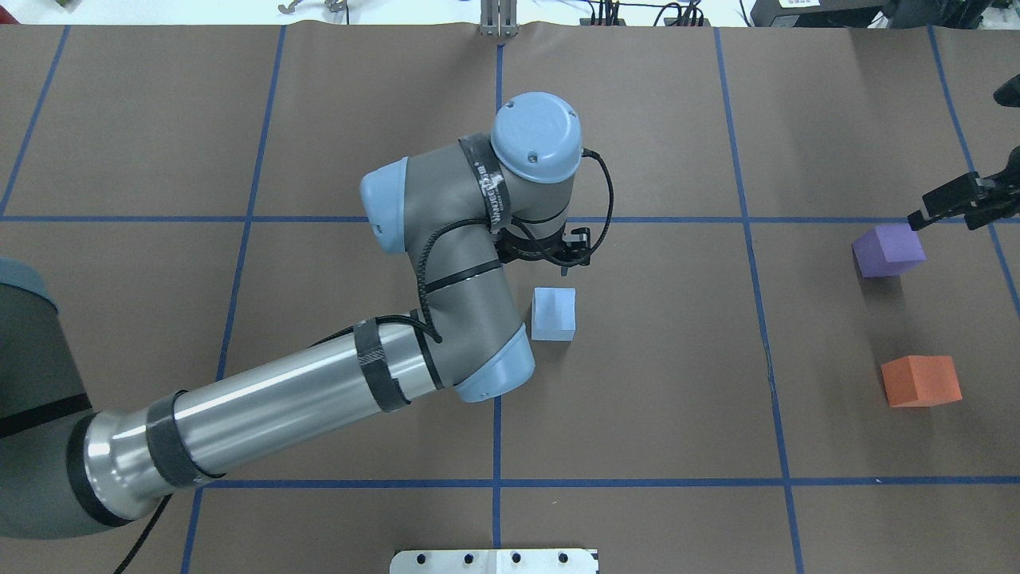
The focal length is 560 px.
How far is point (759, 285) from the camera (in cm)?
86.1
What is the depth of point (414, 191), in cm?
46.2
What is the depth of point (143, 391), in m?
0.79
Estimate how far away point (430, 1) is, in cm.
120.1
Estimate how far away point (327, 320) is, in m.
0.83
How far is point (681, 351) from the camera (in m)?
0.82
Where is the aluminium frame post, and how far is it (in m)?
(498, 18), 0.990 m
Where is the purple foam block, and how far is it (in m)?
(884, 250), 0.822 m
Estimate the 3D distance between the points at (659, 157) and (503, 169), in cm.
55.1
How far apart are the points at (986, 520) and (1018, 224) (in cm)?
47.7
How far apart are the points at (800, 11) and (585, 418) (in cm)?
94.1
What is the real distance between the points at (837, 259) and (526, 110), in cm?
66.7
